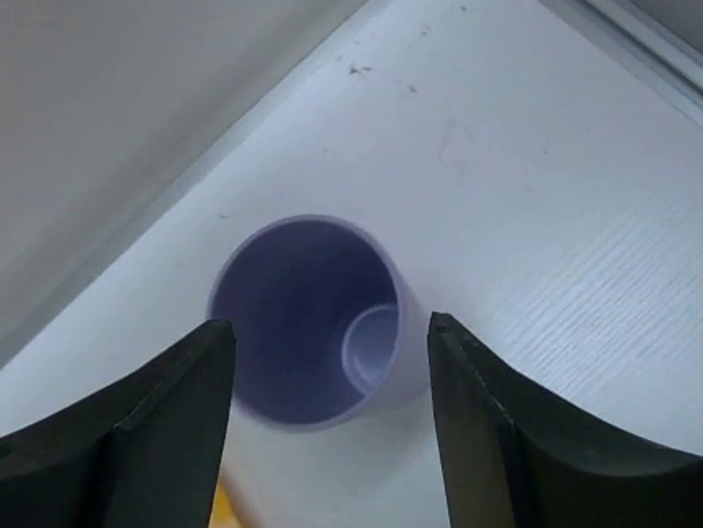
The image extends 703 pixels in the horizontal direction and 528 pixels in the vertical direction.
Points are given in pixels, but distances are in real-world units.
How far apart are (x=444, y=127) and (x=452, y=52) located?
5.2cm

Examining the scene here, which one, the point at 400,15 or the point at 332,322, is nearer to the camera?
the point at 332,322

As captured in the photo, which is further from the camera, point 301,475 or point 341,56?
point 341,56

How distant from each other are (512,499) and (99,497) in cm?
4.5

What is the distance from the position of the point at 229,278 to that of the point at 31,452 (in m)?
0.201

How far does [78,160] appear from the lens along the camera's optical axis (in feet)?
1.251

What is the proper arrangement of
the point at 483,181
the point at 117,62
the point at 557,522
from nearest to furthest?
1. the point at 557,522
2. the point at 117,62
3. the point at 483,181

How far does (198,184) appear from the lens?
17.38 inches

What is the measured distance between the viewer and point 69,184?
392 millimetres

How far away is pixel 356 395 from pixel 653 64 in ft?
0.836

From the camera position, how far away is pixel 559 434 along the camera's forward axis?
0.079 m

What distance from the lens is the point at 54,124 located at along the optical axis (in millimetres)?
350

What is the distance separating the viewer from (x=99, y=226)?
0.439 meters

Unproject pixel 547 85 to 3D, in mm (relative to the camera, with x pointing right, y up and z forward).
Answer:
(117, 107, 380)

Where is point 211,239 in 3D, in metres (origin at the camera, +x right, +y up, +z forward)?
(-0.093, 0.016, 0.427)

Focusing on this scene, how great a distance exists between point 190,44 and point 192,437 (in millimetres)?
308

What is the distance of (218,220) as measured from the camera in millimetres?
429

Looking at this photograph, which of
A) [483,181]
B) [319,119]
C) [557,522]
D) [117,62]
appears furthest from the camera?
[319,119]

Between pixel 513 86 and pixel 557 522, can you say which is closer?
pixel 557 522

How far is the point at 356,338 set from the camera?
0.374 m

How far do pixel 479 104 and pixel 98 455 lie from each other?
355 mm

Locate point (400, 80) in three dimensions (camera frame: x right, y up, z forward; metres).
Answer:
(0.032, 0.119, 0.412)

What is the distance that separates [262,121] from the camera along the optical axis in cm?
43.7
